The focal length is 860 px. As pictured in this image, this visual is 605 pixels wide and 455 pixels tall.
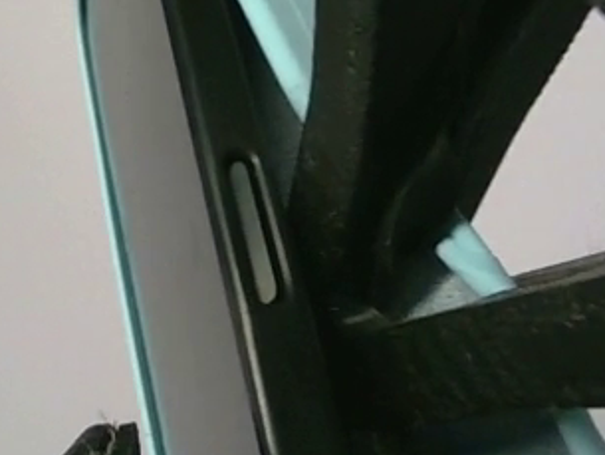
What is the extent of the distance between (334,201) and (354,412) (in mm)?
24

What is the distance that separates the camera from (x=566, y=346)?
2.68 inches

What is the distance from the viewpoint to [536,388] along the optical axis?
73mm

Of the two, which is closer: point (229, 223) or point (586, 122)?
point (229, 223)

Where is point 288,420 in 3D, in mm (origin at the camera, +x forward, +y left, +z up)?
(92, 2, -20)

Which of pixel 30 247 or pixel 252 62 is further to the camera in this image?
pixel 30 247

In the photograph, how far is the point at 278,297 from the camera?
3.81 inches

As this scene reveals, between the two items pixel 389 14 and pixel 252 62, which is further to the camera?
pixel 252 62

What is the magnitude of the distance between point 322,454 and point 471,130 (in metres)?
0.037

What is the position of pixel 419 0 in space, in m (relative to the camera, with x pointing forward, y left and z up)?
(0.075, -0.010, 0.020)

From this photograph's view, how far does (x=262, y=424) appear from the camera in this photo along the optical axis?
9.2cm

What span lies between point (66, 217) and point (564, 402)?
461 millimetres

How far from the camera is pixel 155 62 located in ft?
0.387

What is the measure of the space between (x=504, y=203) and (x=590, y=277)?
0.363 metres

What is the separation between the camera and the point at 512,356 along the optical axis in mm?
74

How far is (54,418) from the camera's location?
49.3 centimetres

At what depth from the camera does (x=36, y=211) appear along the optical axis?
51.0cm
